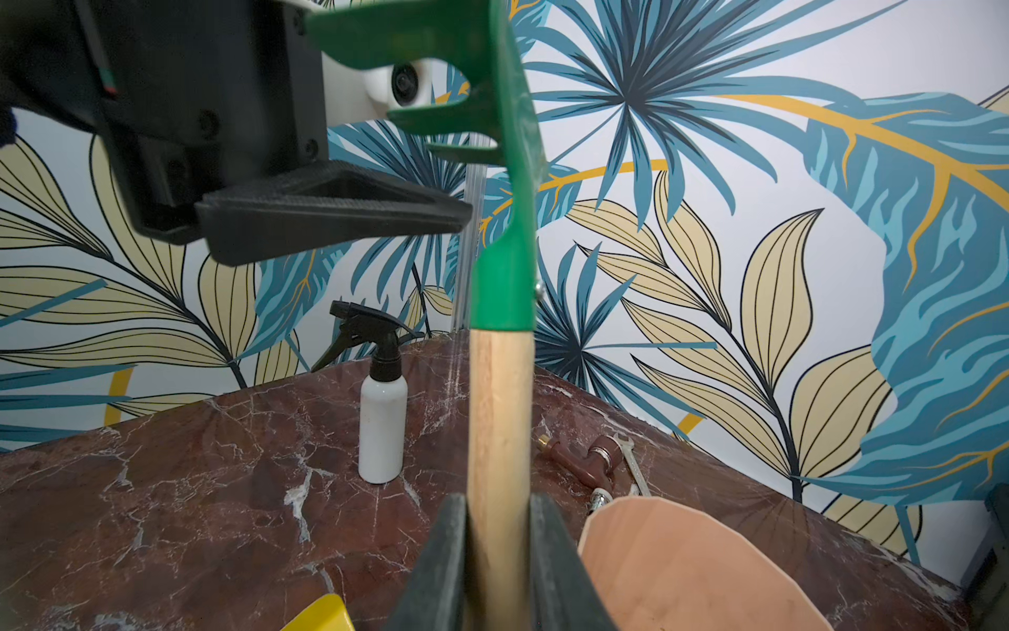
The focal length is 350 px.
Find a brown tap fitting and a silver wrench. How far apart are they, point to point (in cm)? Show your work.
Brown tap fitting: at (590, 467), depth ≈ 42.8 cm
Silver wrench: at (632, 465), depth ≈ 46.7 cm
Gap across the image ≈ 6.8 cm
Depth gap = 46.7 − 42.8 = 3.9 cm
Straight-line distance = √(gap across the image² + depth gap²) = √(6.8² + 3.9²) = 7.8 cm
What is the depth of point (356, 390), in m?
0.542
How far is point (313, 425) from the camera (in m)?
0.456
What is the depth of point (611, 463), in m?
0.440
